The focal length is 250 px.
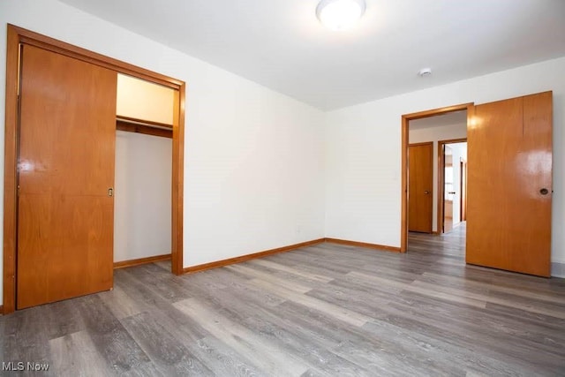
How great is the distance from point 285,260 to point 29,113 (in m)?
3.13

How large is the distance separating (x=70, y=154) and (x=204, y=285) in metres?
1.73

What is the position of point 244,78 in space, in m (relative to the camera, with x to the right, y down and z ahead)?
(-0.55, -1.59, 3.61)

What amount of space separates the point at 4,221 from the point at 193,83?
2169mm

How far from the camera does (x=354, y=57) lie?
300 centimetres

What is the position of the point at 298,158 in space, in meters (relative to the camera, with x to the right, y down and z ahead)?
(0.30, -0.55, 4.58)

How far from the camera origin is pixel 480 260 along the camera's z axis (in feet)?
11.0

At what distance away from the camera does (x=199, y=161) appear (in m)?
3.09

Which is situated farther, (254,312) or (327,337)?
(254,312)

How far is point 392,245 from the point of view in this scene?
4227mm

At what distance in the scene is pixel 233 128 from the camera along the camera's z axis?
136 inches

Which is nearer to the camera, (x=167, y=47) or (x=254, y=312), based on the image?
(x=254, y=312)

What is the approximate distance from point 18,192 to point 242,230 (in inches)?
89.7

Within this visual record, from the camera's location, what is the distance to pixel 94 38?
2318 mm

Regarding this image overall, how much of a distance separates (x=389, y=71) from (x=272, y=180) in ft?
7.40

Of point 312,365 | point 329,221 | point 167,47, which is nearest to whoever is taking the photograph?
point 312,365

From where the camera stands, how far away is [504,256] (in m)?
3.17

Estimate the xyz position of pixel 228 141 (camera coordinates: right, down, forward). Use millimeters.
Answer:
(-732, -631, 3391)

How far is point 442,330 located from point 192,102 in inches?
129

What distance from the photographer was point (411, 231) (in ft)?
21.0

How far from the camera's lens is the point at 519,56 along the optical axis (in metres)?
2.92

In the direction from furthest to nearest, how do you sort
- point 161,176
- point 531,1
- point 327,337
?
point 161,176
point 531,1
point 327,337

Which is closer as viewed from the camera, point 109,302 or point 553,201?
point 109,302
